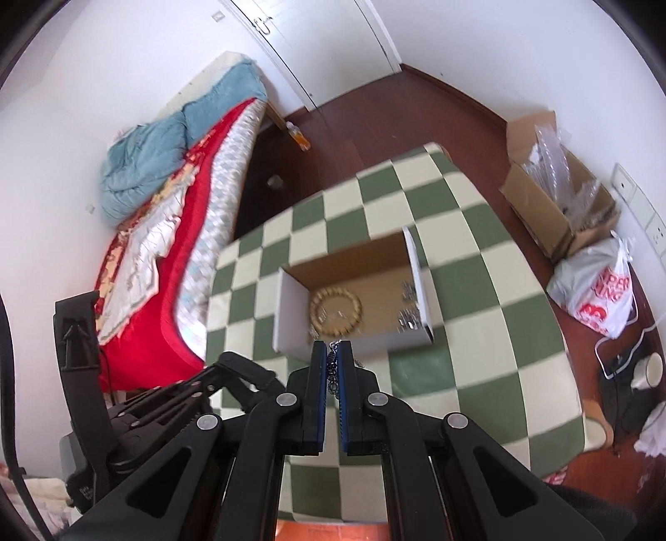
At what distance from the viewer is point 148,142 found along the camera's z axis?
4.500ft

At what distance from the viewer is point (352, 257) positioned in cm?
32.8

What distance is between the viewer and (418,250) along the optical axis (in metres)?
0.338

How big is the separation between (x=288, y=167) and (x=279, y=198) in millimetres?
296

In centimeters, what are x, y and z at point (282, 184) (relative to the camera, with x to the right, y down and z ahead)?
(-29.5, -59.4, 144.7)

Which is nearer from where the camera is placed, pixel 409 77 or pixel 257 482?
pixel 257 482

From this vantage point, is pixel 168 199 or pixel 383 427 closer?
pixel 383 427

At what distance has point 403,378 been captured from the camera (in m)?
0.275

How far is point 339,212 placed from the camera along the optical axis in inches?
17.63

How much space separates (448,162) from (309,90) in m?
2.000

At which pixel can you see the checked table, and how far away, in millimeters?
(479,325), 258 millimeters

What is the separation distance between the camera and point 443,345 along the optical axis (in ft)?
0.885

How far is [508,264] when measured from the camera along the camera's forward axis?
0.267 meters

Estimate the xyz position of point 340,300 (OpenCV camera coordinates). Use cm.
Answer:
(1.3, 2.5, 36.4)

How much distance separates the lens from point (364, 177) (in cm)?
46.2

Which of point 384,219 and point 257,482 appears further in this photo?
point 384,219

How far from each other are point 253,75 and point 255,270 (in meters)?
1.783

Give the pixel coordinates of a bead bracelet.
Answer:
(336, 311)

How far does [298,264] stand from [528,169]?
31.84 inches
